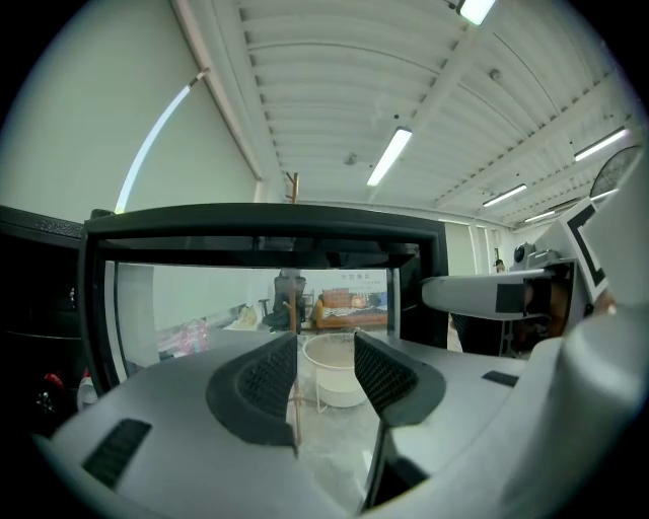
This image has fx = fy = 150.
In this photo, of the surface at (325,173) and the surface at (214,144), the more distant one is the surface at (325,173).
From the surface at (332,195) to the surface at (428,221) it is 3.5 m.
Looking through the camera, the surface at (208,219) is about 0.1 m away.
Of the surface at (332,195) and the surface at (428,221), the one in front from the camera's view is the surface at (428,221).
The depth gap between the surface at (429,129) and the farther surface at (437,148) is 0.3 m.
